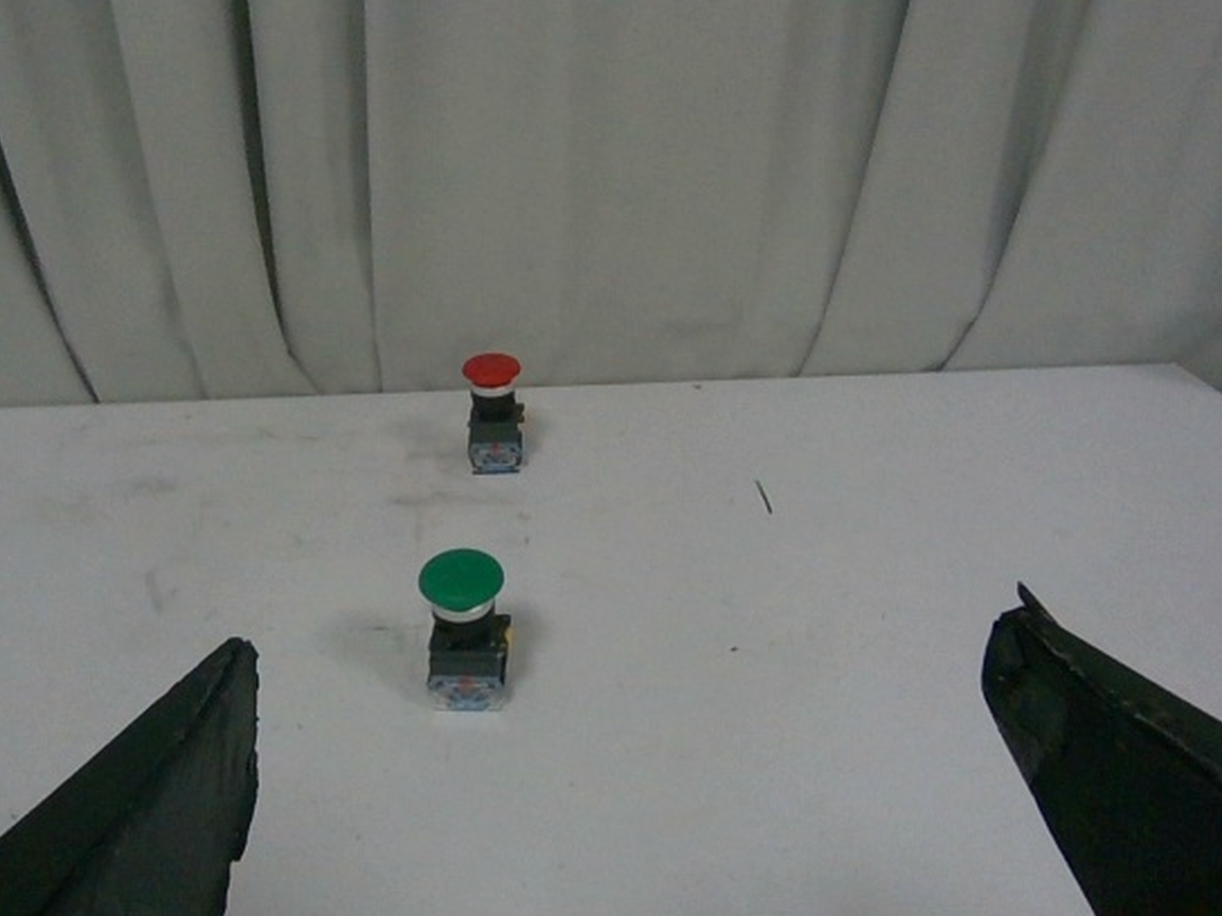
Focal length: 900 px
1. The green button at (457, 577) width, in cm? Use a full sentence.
The width across the green button at (457, 577) works out to 3.7 cm.
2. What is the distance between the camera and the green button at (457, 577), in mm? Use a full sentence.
In camera coordinates, the green button at (457, 577) has a depth of 399 mm.
